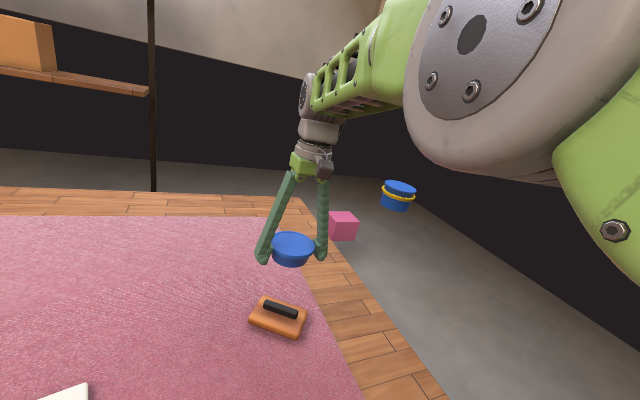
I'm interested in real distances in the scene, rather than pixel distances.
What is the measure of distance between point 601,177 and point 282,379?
63.2 cm

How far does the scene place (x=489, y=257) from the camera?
2995mm

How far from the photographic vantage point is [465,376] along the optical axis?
1.553m

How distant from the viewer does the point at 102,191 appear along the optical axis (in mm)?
1090

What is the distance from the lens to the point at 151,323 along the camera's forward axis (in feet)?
2.013

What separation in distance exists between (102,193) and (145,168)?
7.941 feet

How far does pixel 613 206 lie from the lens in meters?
0.071

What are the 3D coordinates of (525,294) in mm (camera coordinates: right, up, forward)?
(1830, -841, 2471)

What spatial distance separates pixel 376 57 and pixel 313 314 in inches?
26.35

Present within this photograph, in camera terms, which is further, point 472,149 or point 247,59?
point 247,59

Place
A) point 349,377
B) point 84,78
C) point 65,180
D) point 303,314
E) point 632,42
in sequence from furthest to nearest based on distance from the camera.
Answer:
point 65,180 > point 84,78 > point 303,314 > point 349,377 > point 632,42

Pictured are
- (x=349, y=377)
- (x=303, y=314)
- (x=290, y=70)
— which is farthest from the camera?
(x=290, y=70)

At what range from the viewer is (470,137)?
10.7 centimetres

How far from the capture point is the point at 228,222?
106.8 centimetres

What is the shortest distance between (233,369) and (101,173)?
3125 mm

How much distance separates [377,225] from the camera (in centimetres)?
312.4

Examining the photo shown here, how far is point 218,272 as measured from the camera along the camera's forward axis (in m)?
0.806

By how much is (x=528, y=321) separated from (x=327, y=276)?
2.103m

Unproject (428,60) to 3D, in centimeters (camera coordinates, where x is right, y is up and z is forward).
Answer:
(5.3, 6.8, 13.5)

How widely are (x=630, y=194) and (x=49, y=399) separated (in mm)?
706

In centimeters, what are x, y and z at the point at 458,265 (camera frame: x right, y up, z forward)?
(134.2, -63.4, 268.8)

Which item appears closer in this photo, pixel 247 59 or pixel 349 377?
pixel 349 377

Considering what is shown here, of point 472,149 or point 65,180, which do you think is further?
point 65,180
